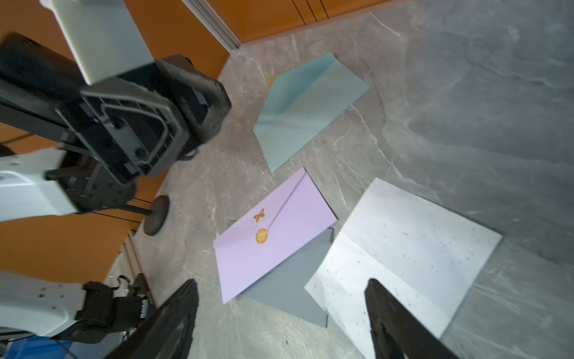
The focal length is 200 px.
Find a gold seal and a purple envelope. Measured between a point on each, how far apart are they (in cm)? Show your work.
Gold seal: pixel (262, 234), depth ≈ 33.8 cm
Purple envelope: pixel (294, 214), depth ≈ 32.2 cm
Gap across the image ≈ 6.3 cm
Depth gap = 33.8 − 32.2 = 1.6 cm
Straight-line distance = √(gap across the image² + depth gap²) = √(6.3² + 1.6²) = 6.5 cm
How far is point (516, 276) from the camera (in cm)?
17.4
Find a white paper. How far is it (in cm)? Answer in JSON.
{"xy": [403, 242], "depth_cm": 23.0}
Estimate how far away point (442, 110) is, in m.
0.26
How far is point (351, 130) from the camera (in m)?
0.33
